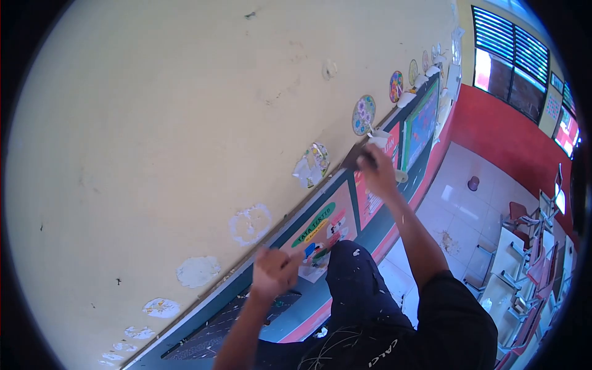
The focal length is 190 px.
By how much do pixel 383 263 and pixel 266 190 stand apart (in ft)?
7.774

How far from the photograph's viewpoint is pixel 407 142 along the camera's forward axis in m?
0.724

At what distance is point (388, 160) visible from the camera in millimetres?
354

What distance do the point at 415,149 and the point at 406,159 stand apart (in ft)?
0.392

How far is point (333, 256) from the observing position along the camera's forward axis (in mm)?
667

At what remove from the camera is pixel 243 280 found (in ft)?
1.447

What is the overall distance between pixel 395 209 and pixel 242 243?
13.14 inches

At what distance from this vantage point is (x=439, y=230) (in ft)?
6.785

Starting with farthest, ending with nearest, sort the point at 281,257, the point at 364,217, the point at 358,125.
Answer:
the point at 364,217 → the point at 358,125 → the point at 281,257

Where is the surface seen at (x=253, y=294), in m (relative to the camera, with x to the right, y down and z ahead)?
(-0.088, 0.218, 0.344)

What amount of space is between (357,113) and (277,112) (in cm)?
24.0

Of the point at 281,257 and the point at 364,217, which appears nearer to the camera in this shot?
the point at 281,257

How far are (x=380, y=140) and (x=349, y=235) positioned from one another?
0.435 m

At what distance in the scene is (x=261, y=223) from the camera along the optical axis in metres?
0.405

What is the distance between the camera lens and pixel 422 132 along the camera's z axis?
2.687 feet

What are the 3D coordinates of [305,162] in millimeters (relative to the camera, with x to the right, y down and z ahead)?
(20, -57, 402)

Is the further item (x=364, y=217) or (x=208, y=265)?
(x=364, y=217)

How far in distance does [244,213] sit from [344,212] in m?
0.365

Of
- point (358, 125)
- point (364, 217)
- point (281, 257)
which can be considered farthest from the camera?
point (364, 217)

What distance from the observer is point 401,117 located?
0.600m

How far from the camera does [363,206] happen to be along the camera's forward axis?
728mm

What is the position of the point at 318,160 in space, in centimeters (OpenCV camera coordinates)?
(5.2, -6.6, 42.8)
